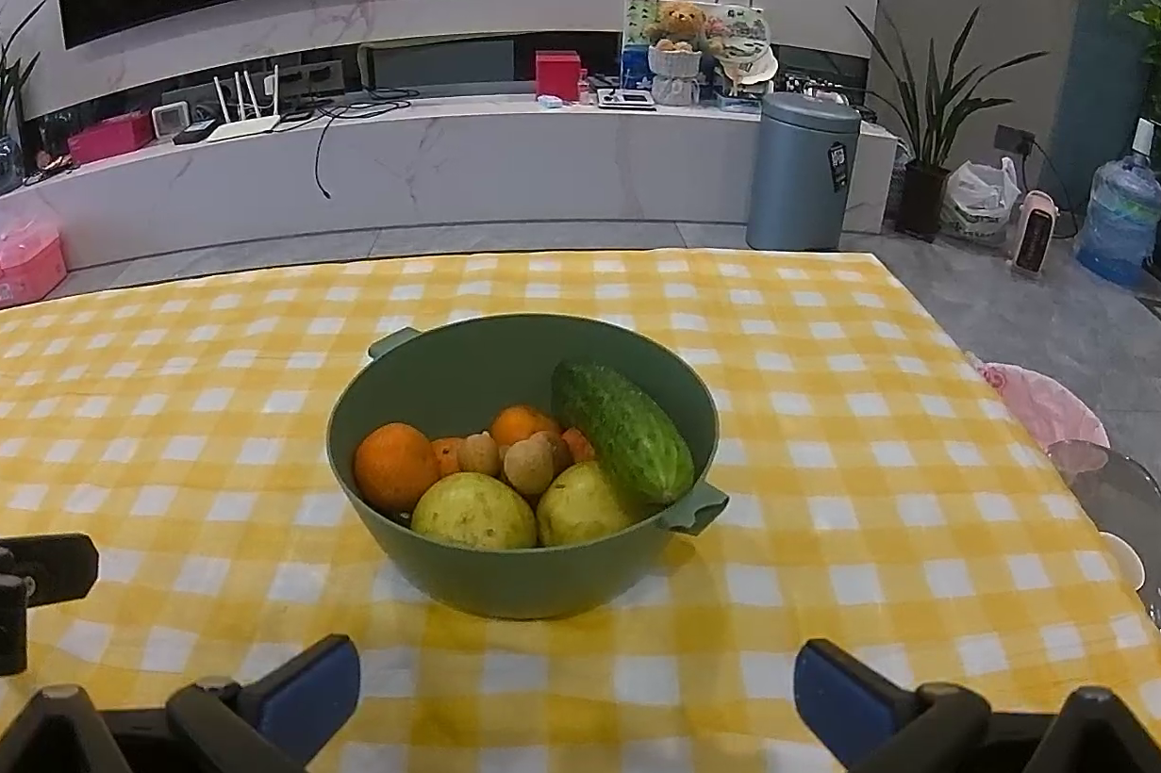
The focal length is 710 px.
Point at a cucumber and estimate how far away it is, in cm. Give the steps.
Pixel: (622, 431)
Endpoints: (593, 451), (657, 403)
Span in the image = sqrt((657 - 593)^2 + (451 - 403)^2) = 80 px
Actual span ≈ 3.8 cm
Depth = focal length * actual span / span in the image = 710 * 3.8 / 80 = 33.7 cm
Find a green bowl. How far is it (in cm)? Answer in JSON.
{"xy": [514, 577], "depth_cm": 29.5}
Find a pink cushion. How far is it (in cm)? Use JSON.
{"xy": [1052, 417], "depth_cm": 84.9}
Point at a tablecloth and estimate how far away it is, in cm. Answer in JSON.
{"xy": [872, 445], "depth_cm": 46.3}
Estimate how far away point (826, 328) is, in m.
0.58
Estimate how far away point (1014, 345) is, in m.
1.44
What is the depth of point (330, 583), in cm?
36.6
